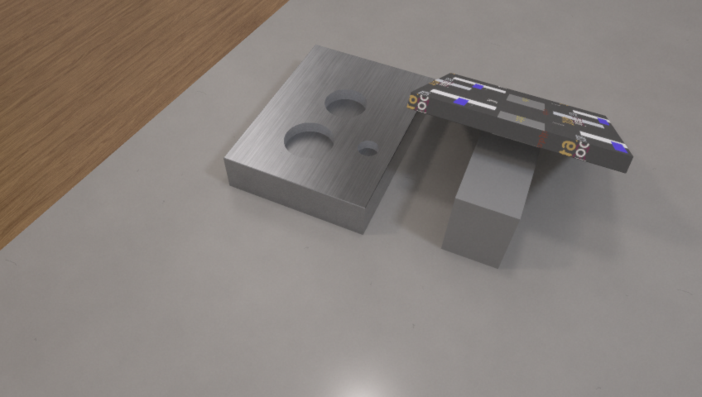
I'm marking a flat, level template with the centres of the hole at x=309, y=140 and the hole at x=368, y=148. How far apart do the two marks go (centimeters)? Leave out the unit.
5.4
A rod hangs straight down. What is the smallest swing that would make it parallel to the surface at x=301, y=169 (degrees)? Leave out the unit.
90
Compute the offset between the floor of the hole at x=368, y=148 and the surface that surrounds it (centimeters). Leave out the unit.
1.0
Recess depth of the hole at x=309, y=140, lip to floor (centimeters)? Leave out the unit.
1.1
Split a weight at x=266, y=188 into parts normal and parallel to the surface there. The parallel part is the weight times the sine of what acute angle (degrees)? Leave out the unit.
90
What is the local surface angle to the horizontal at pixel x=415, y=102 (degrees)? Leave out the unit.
59
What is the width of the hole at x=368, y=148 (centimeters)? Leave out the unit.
1.9
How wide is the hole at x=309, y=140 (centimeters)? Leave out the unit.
4.6
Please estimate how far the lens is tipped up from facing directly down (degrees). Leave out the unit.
39
